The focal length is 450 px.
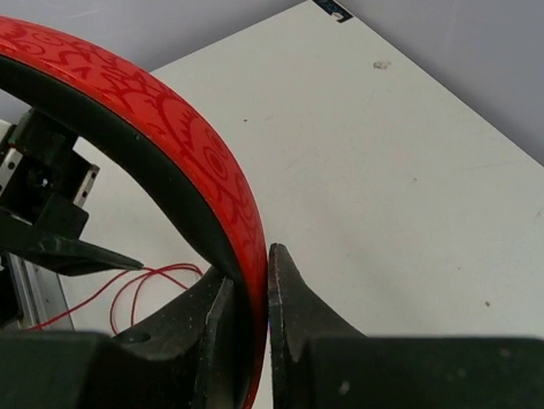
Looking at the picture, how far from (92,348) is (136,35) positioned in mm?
944

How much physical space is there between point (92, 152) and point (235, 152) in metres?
0.26

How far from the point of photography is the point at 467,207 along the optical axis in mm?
642

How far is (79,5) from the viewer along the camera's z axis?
78.6 centimetres

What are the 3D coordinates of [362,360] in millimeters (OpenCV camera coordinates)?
(7, 13, 37)

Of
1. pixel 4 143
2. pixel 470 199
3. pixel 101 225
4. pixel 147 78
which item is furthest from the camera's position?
pixel 101 225

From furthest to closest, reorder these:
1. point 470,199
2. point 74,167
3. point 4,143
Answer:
point 470,199, point 74,167, point 4,143

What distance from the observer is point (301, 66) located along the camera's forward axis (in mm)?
859

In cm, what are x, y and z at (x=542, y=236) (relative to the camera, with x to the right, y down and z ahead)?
(36.7, 4.4, 60.3)

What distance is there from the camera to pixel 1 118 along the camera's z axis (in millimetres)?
862

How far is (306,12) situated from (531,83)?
1.652 ft

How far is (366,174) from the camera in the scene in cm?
69.8

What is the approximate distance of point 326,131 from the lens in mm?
758

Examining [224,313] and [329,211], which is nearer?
[224,313]

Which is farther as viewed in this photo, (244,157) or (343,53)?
(343,53)

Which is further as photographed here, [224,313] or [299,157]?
[299,157]

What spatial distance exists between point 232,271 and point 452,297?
1.739 ft

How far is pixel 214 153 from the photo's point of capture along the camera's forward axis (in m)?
0.12

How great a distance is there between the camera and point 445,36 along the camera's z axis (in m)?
0.73

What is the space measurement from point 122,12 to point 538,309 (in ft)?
2.71

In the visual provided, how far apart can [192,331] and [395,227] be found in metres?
0.59

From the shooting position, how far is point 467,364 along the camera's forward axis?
33 mm

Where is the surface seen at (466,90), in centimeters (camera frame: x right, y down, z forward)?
(32.7, -19.1, 74.9)
